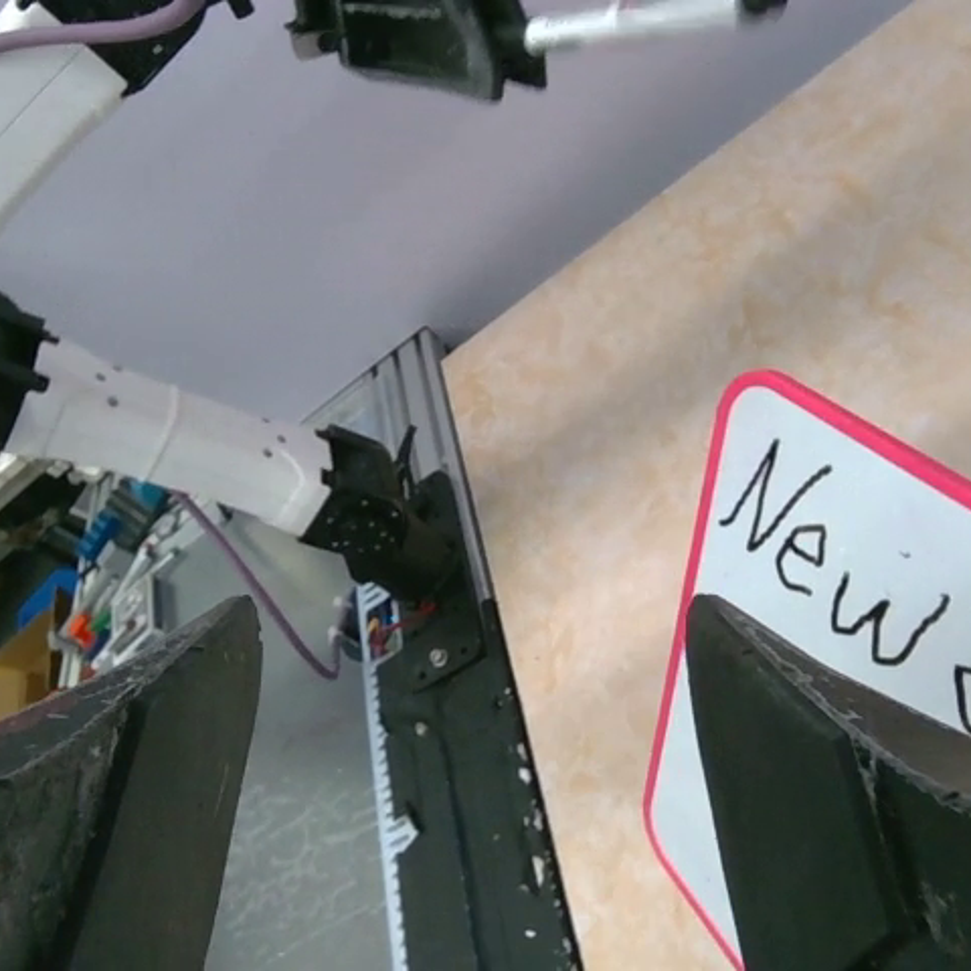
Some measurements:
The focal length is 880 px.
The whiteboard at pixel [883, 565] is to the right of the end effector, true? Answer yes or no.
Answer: yes
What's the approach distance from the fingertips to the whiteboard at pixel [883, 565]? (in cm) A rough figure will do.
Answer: 8 centimeters.
